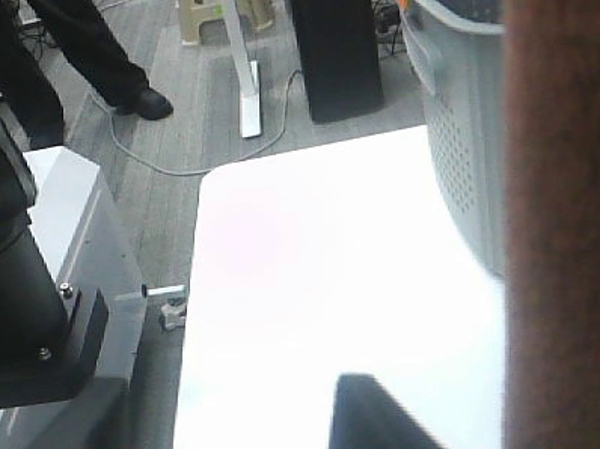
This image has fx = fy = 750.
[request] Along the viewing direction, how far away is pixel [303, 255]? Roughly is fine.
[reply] 59 cm
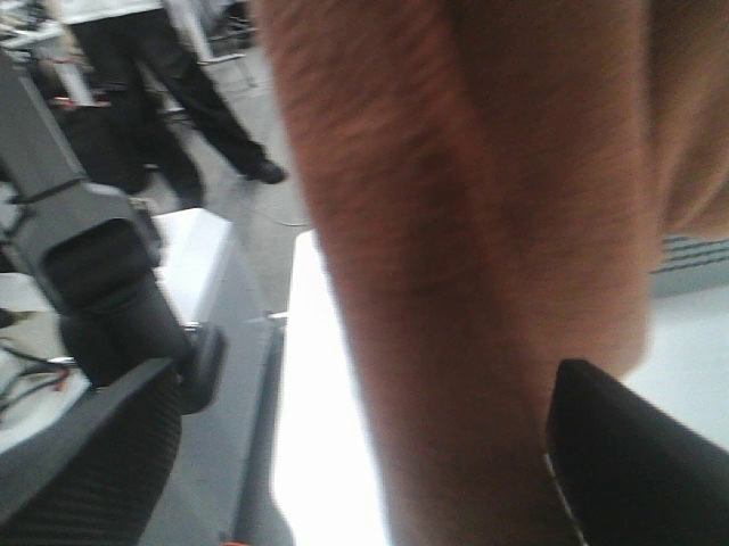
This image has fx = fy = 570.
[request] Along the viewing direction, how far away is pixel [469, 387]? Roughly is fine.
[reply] 10 cm
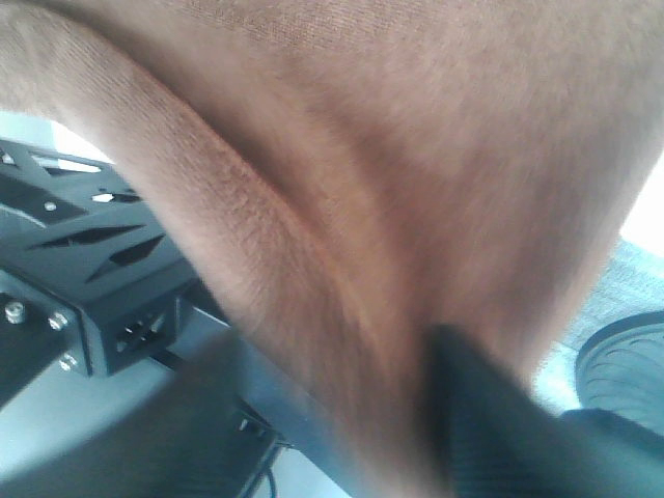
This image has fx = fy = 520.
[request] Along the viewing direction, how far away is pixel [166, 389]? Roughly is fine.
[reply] 9 cm
